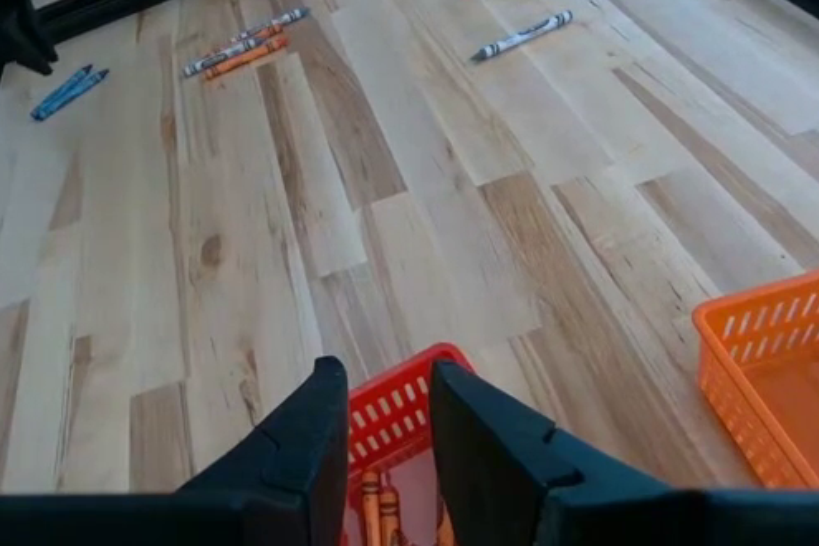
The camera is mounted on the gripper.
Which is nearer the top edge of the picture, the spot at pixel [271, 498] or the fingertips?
The fingertips.
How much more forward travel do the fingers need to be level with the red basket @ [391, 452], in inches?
5.3 in.
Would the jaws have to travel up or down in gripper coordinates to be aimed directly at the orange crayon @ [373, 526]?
Down.
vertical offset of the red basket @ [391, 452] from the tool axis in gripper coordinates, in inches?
4.8 in down.
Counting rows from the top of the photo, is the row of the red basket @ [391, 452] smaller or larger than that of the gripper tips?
Larger.
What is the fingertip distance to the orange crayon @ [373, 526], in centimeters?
17.9 cm.
